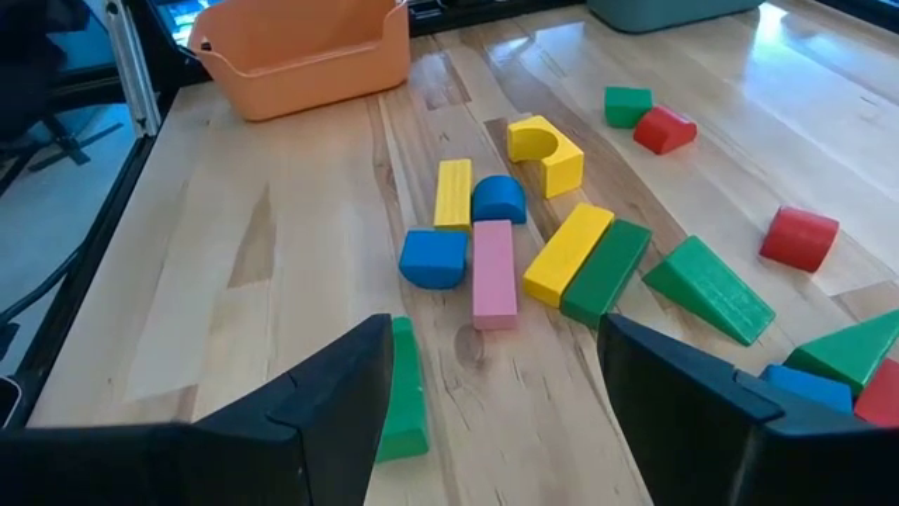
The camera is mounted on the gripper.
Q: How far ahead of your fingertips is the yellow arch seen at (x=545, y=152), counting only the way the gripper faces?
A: Something like 25.5 centimeters.
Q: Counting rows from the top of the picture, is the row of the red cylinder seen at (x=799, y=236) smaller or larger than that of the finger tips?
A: The row number is smaller for the red cylinder seen at (x=799, y=236).
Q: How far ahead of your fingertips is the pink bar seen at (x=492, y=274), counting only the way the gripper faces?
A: Something like 15.2 centimeters.
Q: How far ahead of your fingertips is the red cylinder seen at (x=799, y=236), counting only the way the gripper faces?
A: Something like 14.9 centimeters.
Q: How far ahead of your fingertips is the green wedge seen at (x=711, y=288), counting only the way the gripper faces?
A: Something like 12.6 centimeters.
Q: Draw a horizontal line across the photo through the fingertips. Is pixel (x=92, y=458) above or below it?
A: In the photo, pixel (x=92, y=458) is below the fingertips.
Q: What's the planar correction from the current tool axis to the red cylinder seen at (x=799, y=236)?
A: Move the gripper 18.4 centimeters to the right and 2.6 centimeters down.
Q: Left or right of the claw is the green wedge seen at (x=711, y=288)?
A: Right, I think.
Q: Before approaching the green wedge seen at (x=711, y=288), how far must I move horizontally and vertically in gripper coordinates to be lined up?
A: To line the gripper up with the green wedge seen at (x=711, y=288) in its own frame, it should move 12.5 centimeters to the right and 4.8 centimeters down.
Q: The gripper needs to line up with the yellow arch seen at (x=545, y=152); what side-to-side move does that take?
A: Maybe 5.6 centimeters to the right.
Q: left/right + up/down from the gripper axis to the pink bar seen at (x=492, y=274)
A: The sideways and vertical offset from the gripper's axis to the pink bar seen at (x=492, y=274) is 1.0 centimeters to the right and 5.0 centimeters down.
